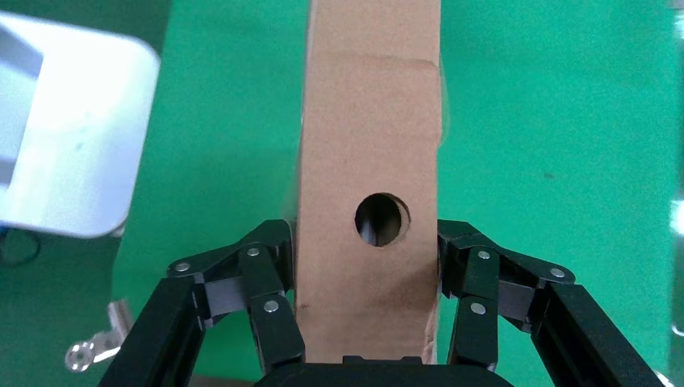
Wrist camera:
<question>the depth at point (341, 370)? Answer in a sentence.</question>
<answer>The distance between the lens and point (341, 370) is 7.0 cm.</answer>
